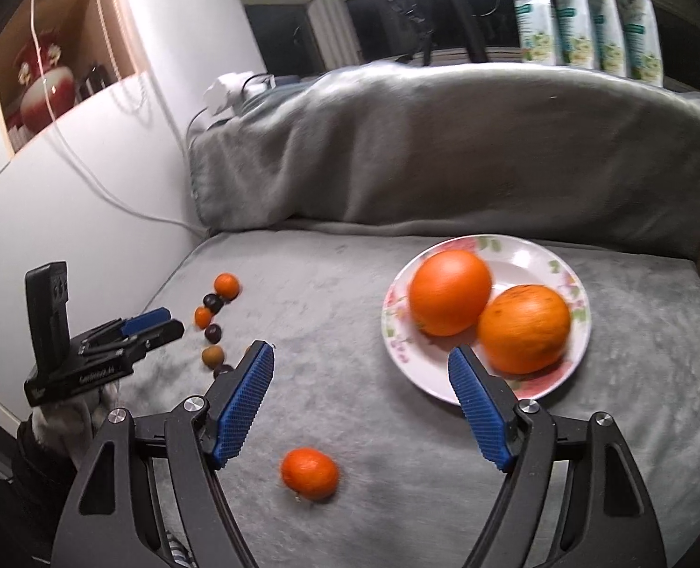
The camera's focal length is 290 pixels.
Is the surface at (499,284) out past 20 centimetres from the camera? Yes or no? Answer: Yes.
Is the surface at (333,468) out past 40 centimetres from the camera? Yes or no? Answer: No.
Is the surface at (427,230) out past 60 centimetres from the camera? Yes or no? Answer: No.
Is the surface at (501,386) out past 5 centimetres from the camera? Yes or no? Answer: Yes.
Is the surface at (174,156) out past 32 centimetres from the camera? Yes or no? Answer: Yes.
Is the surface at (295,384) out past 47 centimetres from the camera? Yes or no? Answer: No.
